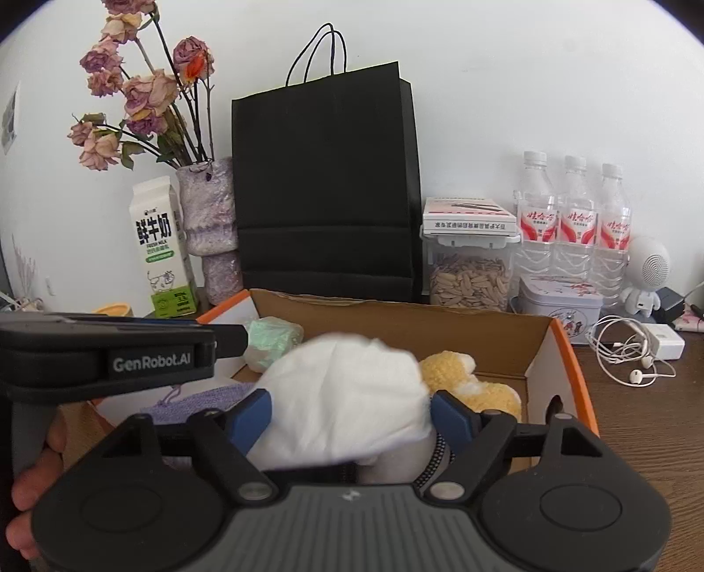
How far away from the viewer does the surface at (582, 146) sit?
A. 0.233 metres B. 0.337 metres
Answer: B
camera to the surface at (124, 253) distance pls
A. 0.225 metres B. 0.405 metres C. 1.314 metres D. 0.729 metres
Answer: D
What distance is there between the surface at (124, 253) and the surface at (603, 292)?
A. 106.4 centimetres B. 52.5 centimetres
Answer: A
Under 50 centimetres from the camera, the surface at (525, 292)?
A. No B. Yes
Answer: B
